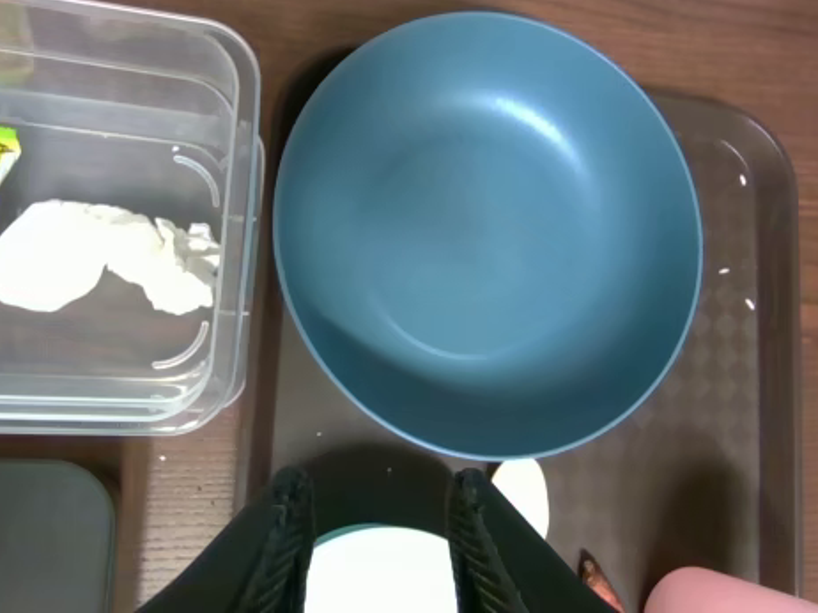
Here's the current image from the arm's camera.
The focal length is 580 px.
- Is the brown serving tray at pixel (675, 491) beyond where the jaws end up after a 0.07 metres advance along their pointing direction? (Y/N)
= Y.
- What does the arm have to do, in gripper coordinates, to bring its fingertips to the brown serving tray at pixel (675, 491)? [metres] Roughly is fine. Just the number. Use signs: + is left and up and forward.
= [-0.16, -0.16, 0.16]
